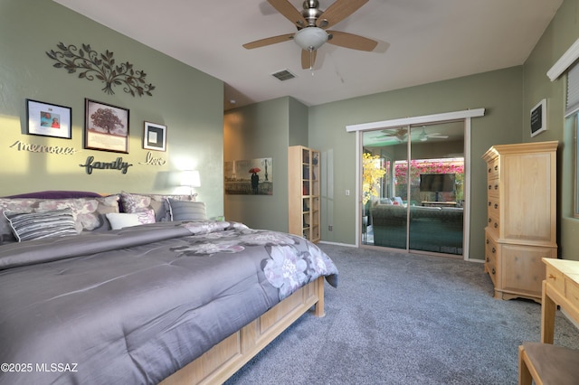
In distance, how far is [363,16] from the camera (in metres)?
2.51

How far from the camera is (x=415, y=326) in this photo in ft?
6.56

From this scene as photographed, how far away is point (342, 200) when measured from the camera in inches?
192

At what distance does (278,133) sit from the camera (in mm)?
4746

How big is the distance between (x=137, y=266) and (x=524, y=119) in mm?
4716

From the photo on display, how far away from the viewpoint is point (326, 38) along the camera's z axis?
2.31m

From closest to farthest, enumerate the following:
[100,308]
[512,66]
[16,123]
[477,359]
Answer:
[100,308]
[477,359]
[16,123]
[512,66]

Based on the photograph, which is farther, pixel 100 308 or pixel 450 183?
pixel 450 183

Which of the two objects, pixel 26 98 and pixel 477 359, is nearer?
pixel 477 359

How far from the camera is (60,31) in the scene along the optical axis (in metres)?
2.35

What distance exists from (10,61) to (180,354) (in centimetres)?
281

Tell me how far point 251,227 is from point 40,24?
155 inches

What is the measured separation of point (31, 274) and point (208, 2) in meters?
2.49

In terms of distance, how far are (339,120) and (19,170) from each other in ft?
14.5

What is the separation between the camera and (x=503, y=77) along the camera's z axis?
357cm

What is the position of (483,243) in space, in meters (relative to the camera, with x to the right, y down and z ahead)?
(2.88, 0.76, 3.72)

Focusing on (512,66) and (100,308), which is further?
(512,66)

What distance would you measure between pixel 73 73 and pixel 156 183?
1.34 metres

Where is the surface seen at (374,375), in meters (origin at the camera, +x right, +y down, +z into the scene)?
(0.50, 1.08, 1.48)

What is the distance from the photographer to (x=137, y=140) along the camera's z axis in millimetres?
2949

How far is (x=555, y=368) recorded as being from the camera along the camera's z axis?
3.06 feet

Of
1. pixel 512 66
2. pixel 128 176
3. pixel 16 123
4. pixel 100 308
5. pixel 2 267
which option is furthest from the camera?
pixel 512 66

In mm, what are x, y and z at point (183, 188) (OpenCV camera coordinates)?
(-1449, -56, 3416)
